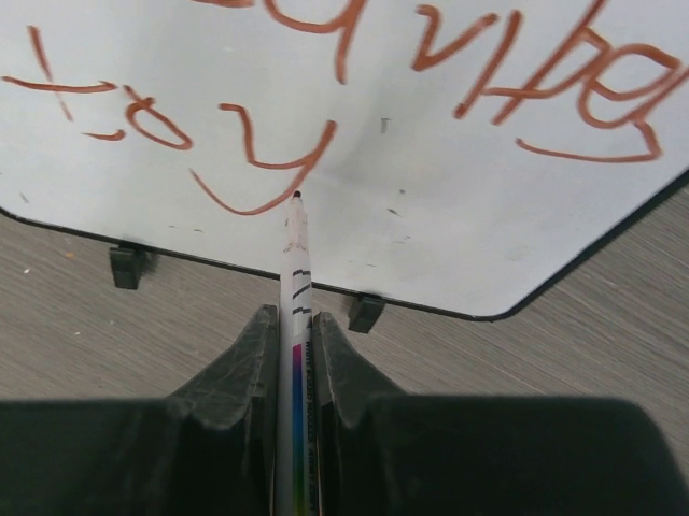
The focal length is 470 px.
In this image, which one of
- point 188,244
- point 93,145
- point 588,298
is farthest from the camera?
point 588,298

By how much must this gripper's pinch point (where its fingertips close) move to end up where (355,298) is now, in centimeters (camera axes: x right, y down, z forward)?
(2.1, 0.4, 12.9)

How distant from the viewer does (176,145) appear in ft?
0.60

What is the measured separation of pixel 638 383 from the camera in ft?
1.06

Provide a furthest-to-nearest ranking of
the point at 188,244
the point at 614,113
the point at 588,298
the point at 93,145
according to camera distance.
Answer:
the point at 588,298 → the point at 188,244 → the point at 93,145 → the point at 614,113

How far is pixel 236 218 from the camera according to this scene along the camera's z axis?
0.727ft

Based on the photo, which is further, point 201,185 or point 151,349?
point 151,349

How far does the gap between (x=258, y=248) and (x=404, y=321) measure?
112mm

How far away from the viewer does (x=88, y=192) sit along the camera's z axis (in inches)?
8.60

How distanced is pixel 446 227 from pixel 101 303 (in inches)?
8.45

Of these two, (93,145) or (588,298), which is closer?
(93,145)

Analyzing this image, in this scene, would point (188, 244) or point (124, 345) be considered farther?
point (124, 345)

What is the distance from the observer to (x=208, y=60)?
149mm

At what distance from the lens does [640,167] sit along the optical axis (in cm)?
16.9

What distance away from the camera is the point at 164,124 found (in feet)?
0.57

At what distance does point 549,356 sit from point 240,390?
283 mm

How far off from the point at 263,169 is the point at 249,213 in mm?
33

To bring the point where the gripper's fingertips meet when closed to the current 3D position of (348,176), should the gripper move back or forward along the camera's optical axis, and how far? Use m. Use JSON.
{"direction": "forward", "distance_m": 0.040}

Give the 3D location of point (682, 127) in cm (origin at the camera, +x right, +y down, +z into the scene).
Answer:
(10.5, -4.1, 15.3)

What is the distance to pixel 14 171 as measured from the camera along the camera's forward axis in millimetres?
210

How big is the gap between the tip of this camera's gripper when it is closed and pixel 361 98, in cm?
7.6

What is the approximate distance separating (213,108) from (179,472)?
0.490 feet

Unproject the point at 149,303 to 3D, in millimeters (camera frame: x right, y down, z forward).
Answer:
(-124, 29, 284)

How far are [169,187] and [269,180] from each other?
0.05 metres

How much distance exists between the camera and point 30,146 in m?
0.19

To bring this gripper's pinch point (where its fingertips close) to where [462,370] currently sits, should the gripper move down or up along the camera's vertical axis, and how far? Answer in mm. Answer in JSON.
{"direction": "down", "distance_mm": 54}

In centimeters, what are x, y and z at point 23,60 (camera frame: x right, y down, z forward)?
(-11.4, -7.0, 15.5)
